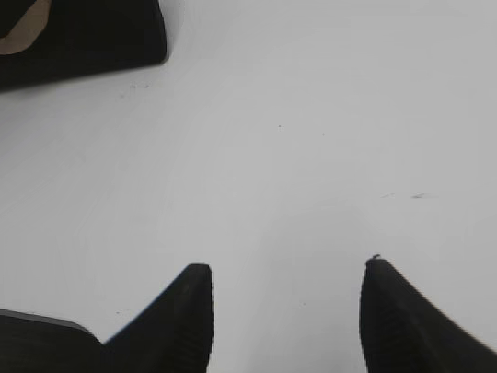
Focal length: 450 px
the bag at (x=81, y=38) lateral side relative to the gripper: left
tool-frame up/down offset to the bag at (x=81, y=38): up 40mm
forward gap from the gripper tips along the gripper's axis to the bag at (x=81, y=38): 339mm
